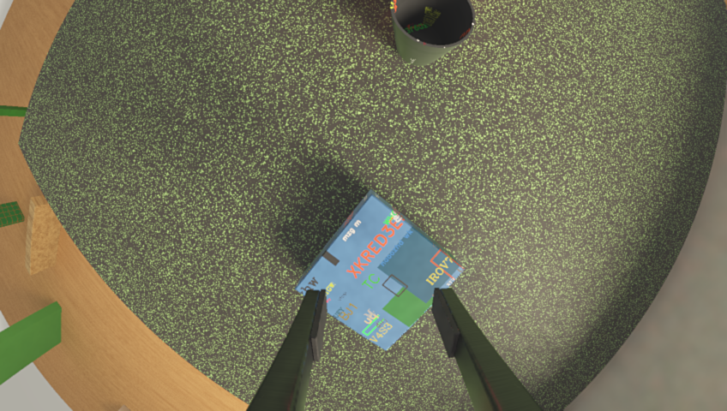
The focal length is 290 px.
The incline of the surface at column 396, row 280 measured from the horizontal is 0°.
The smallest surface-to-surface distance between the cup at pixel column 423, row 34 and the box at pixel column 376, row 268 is 9 centimeters.
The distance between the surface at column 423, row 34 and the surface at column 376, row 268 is 16 centimeters.
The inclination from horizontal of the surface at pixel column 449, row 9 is 82°.
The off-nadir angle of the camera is 9°.
